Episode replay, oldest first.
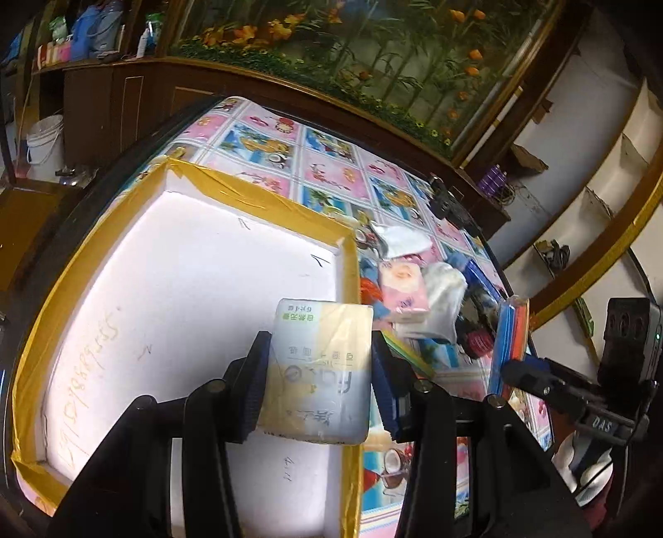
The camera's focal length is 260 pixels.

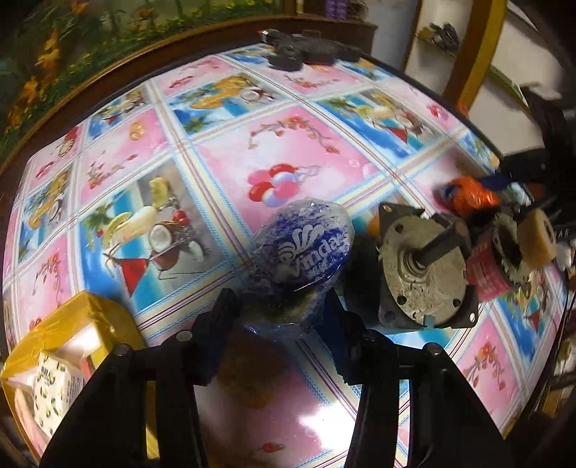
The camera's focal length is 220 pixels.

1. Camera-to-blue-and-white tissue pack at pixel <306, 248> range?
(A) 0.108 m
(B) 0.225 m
(A)
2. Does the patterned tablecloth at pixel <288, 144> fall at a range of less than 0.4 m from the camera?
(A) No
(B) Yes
(B)
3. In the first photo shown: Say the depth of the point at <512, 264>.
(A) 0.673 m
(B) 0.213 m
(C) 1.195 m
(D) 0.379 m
(C)
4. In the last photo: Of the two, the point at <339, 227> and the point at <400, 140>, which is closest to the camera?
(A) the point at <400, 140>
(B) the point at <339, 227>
(B)
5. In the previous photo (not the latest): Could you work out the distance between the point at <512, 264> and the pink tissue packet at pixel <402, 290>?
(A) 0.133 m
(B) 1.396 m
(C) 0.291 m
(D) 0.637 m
(B)
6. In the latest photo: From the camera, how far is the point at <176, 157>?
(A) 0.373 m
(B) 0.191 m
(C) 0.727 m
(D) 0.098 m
(B)
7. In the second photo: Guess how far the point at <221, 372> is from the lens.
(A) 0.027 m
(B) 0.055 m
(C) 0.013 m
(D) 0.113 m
(D)
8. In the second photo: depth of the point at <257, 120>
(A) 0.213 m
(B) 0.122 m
(A)
